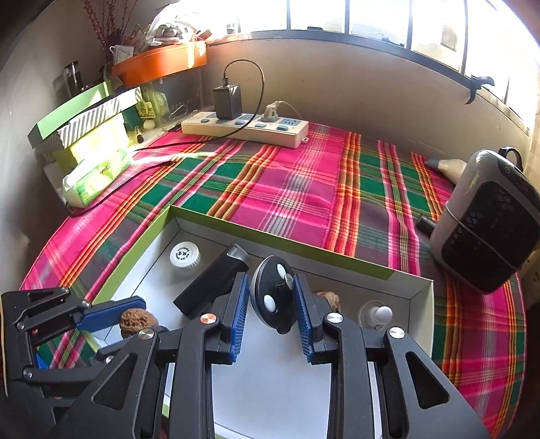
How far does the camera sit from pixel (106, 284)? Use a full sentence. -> Measured from the camera, pixel (106, 284) is 122 mm away.
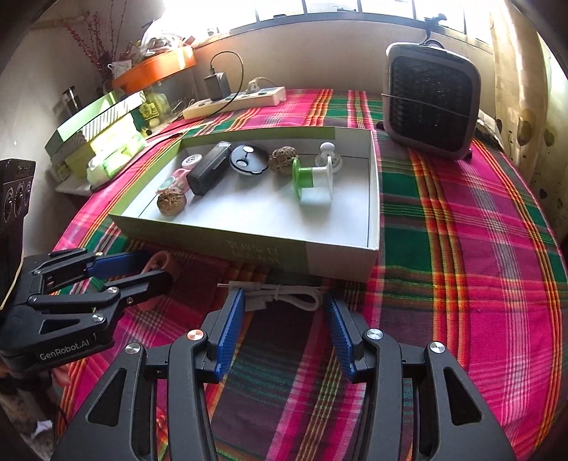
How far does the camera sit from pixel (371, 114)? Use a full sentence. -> Measured from the camera, pixel (371, 114) is 300 mm away.
